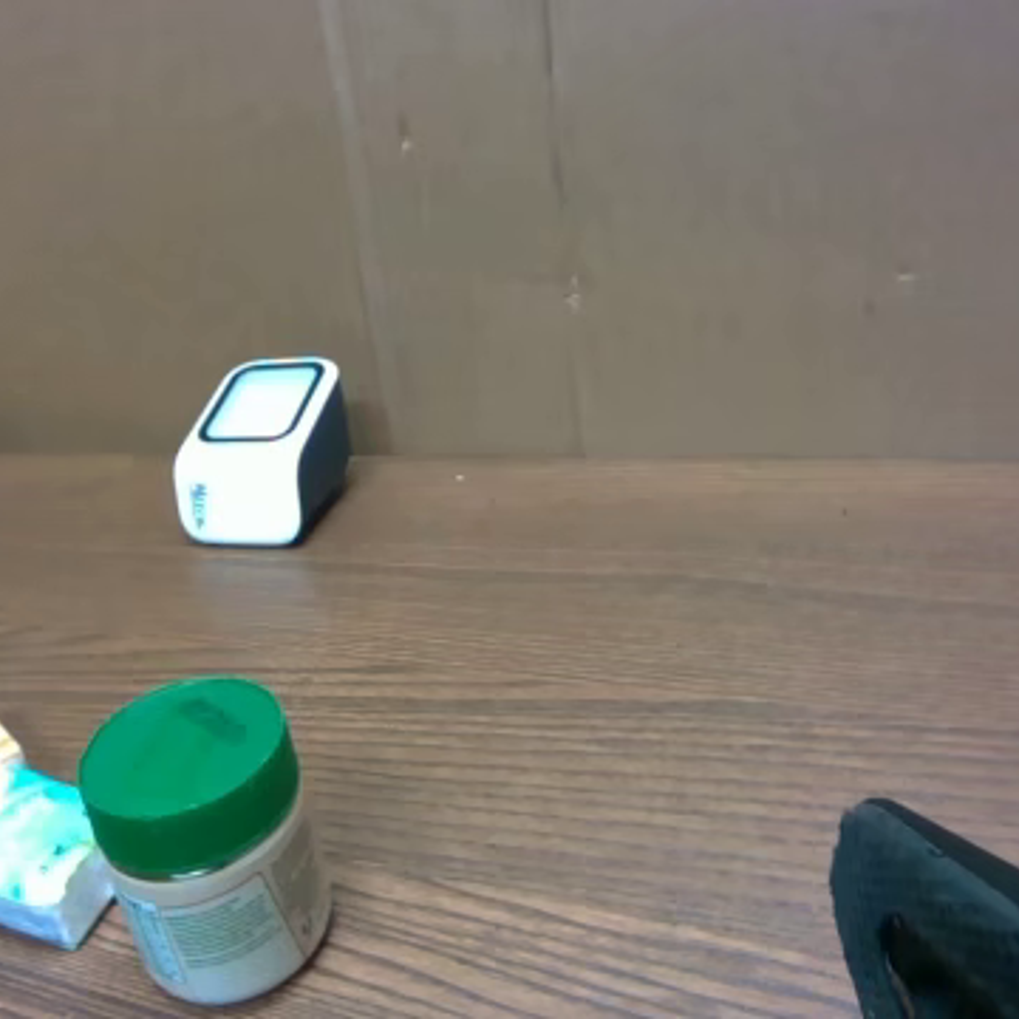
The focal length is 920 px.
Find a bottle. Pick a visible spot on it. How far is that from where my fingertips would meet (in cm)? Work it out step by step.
Where the fingertips would meet: pixel (394, 843), depth ≈ 9.5 cm
Bottle: pixel (188, 768), depth ≈ 27.3 cm
Ahead = object depth - fingertip depth = 27.3 - 9.5 = 17.8 cm
Right of the fingertips ≈ -6.2 cm
Down from the fingertips ≈ 4.4 cm
Total distance = √(ahead² + right² + down²) = √(17.8² + (-6.2)² + 4.4²) = 19.4 cm
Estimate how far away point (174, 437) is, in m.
0.792
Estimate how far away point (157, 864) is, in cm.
26.3
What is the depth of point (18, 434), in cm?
87.0
